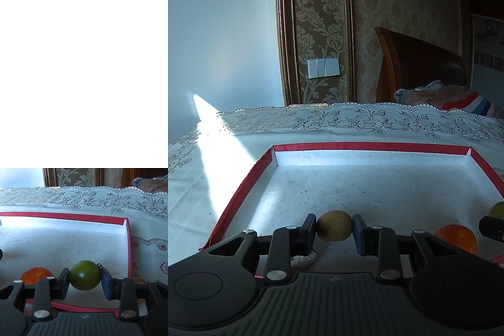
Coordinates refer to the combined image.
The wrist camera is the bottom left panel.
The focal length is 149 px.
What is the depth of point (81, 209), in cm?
39.4
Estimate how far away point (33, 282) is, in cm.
15.3
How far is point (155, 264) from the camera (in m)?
0.210
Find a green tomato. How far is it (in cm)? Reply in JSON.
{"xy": [84, 275], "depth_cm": 12.6}
